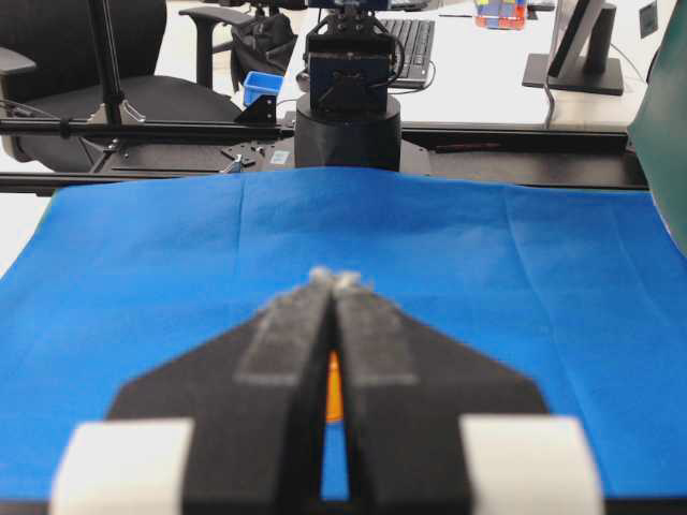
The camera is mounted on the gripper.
Distance of pixel (247,176) from the lens? I need it in m.
0.809m.
Estimate the camera's range to pixel (603,34). I need it in m.
1.172m.
Which one is more distant from the lens: pixel (436,118) or pixel (486,16)?
Pixel (486,16).
i need the depth for pixel (559,105)
I need it in m.
1.095m.
Please tell me whether pixel (560,56) or pixel (596,219) is farther from the camera.
Pixel (560,56).
